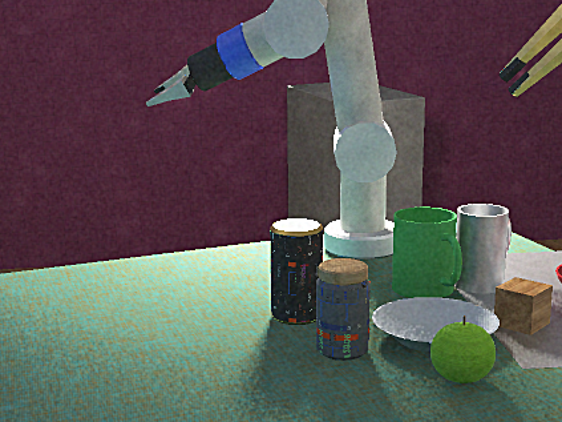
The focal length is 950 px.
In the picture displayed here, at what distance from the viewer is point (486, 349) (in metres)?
1.00

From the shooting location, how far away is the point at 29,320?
121.5 cm

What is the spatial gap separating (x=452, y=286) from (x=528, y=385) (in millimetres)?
291

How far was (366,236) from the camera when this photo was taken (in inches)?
56.65

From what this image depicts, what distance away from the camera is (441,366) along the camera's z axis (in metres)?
1.01

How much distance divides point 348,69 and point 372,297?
0.34 m

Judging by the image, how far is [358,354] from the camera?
3.544 feet

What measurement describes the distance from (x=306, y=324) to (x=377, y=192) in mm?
325

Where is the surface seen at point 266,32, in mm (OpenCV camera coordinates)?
(-21, -246, 1330)

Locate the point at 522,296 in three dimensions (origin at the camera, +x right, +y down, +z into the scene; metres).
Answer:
(0.288, 0.102, 1.147)

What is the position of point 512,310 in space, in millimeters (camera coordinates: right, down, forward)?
(279, 121, 1160)

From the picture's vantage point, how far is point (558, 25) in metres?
0.87

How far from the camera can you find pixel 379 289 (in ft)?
4.31

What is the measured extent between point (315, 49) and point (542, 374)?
21.60 inches

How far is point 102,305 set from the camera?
1264mm

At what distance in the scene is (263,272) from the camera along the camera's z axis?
139.1cm
